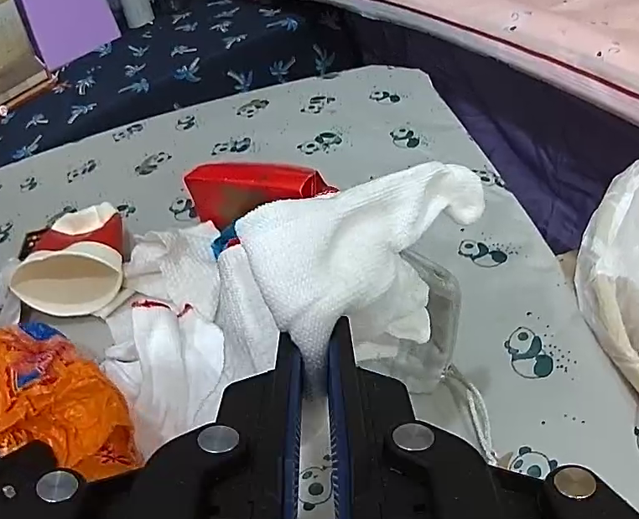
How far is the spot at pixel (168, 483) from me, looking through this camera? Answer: I'd estimate 68 millimeters.
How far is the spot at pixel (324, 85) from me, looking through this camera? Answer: I'd estimate 517 millimeters.
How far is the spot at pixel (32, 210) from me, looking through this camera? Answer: I'd estimate 457 millimeters.
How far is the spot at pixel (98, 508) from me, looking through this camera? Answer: I'd estimate 68 millimeters.
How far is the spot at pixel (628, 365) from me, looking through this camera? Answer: I'd estimate 228 millimeters.
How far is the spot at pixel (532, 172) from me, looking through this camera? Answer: I'd estimate 740 millimeters.
